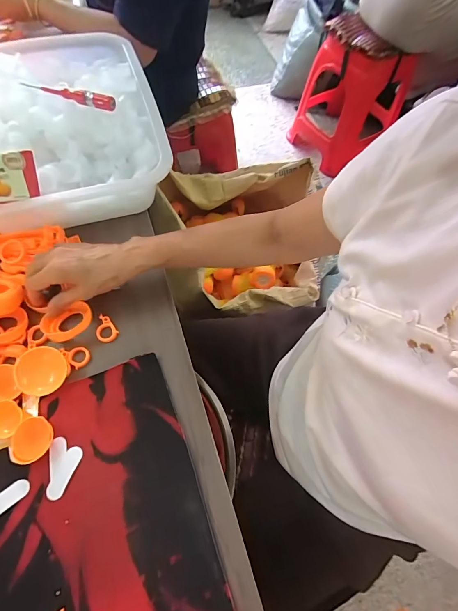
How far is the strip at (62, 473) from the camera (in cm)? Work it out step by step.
Opposite edges: (78, 446), (49, 500)
True size ≈ 6.3 cm
Size in pixels = √((78 - 49)² + (500 - 446)²) = 61 px
Focal length ≈ 330 px
Depth = focal length · true size / size in pixels = 330 · 6.3 / 61 = 34.1 cm
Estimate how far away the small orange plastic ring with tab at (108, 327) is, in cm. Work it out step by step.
Opposite edges: (106, 315), (106, 343)
True size ≈ 3.5 cm
Size in pixels = 343 - 315 = 28 px
Depth = focal length · true size / size in pixels = 330 · 3.5 / 28 = 41.2 cm
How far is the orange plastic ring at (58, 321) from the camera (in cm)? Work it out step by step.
Opposite edges: (41, 331), (91, 311)
True size ≈ 6.7 cm
Size in pixels = √((91 - 41)² + (331 - 311)²) = 54 px
Depth = focal length · true size / size in pixels = 330 · 6.7 / 54 = 40.9 cm
